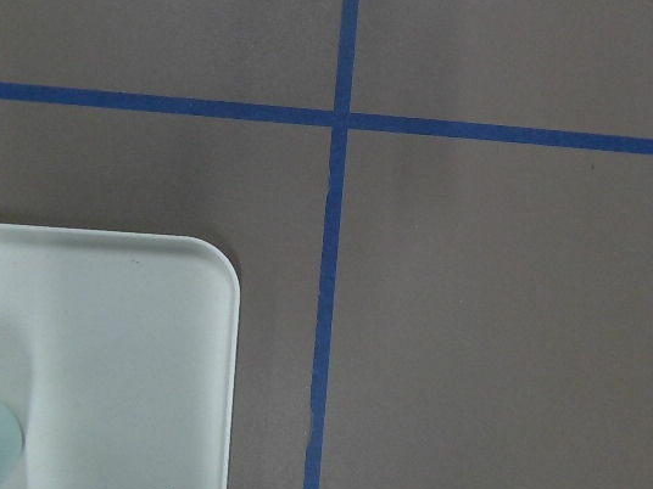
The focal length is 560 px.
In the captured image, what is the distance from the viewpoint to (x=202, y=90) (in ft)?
1.13

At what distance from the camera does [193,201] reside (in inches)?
13.58

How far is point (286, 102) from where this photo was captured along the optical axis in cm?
35.0

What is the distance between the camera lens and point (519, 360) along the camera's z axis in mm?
365

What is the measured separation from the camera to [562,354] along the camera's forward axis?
1.205 feet

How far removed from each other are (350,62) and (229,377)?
21.0 cm

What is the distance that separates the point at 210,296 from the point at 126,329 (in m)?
0.06

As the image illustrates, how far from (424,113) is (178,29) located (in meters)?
0.16

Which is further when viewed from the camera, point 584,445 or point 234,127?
point 584,445

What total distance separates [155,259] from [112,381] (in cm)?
8.0

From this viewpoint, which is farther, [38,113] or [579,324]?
[579,324]

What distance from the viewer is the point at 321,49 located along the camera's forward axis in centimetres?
35.1

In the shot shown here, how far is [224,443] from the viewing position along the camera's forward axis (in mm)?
345

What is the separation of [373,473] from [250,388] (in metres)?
0.10

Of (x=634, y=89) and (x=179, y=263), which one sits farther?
(x=634, y=89)

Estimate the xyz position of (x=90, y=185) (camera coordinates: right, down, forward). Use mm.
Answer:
(-144, -36, 339)

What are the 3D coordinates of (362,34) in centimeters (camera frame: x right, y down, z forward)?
(2.2, -13.0, 35.3)

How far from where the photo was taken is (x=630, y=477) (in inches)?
14.67

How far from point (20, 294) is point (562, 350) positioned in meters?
0.34

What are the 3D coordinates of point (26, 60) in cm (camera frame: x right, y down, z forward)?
(-18.2, -11.2, 33.5)

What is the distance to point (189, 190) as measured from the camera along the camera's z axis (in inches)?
13.57
